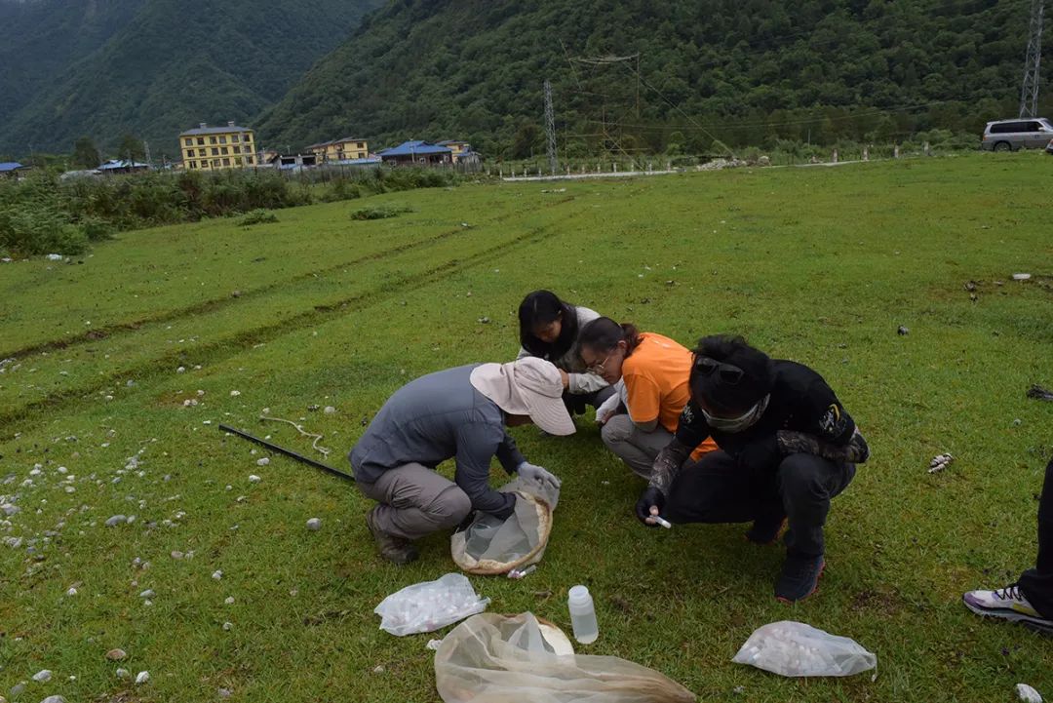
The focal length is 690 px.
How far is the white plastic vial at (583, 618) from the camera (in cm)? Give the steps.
Edge pixels: (577, 584), (588, 644)
Actual size ≈ 30.1 cm
Size in the image = √((588 − 577)² + (644 − 584)²) = 61 px
Depth = focal length × actual size / size in the image = 690 × 30.1 / 61 = 340.5 cm
